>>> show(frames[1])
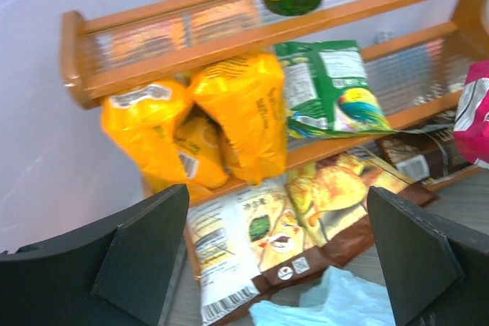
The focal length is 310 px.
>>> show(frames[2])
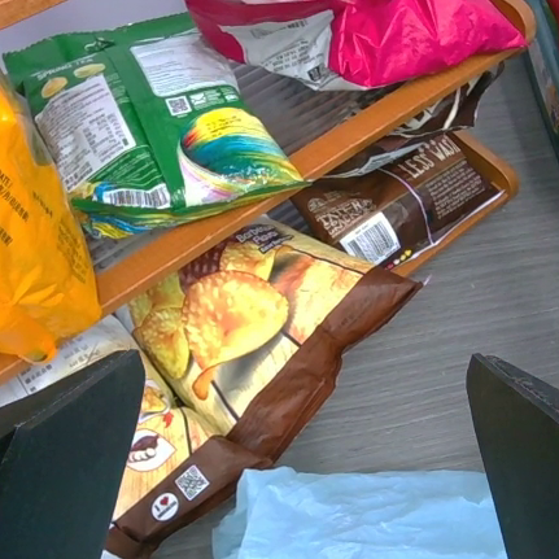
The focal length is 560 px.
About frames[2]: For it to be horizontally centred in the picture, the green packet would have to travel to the right.
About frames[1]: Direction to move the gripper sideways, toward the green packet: right.
